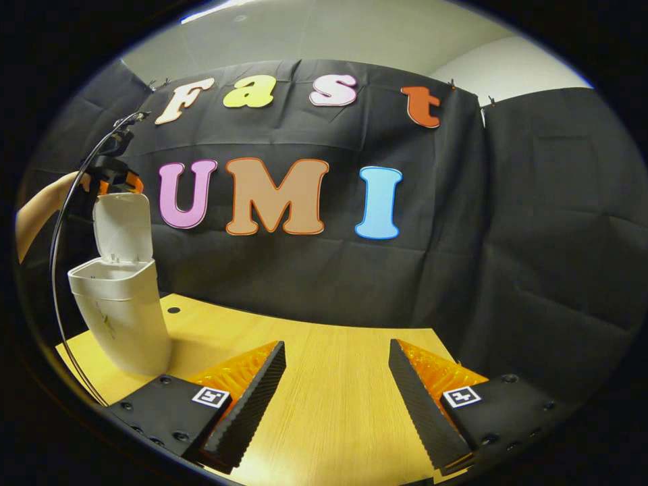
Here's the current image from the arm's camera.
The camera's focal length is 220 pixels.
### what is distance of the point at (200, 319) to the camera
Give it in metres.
0.698

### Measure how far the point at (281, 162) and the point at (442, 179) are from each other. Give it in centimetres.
62.0

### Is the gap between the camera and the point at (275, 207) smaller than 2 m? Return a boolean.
True

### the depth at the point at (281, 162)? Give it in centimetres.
75.6

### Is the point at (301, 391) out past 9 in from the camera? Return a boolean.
True

